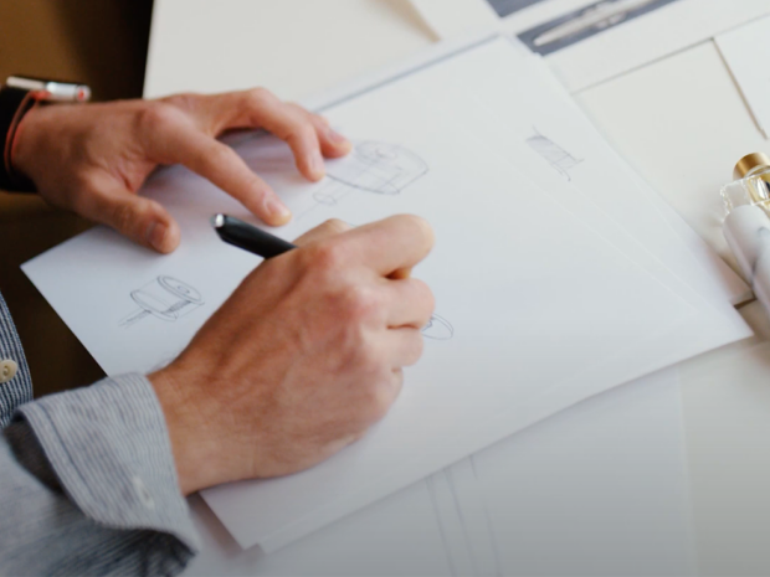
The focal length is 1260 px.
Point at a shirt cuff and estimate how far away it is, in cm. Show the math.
Location: (114, 456)
Edge pixels: (61, 393), (195, 551)
Span in the image = √((195 - 61)² + (551 - 393)²) = 207 px
Real span ≈ 9.8 cm
Distance = focal length · real span / span in the image = 1260 · 9.8 / 207 = 59.7 cm
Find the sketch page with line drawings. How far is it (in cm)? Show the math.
Location: (471, 323)
Edge pixels: (44, 293), (714, 308)
Span in the image = √((714 - 44)² + (308 - 293)²) = 670 px
Real span ≈ 35.7 cm
Distance = focal length · real span / span in the image = 1260 · 35.7 / 670 = 67.1 cm
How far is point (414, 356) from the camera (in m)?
0.64
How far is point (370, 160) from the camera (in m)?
0.77
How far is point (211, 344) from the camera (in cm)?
64.1
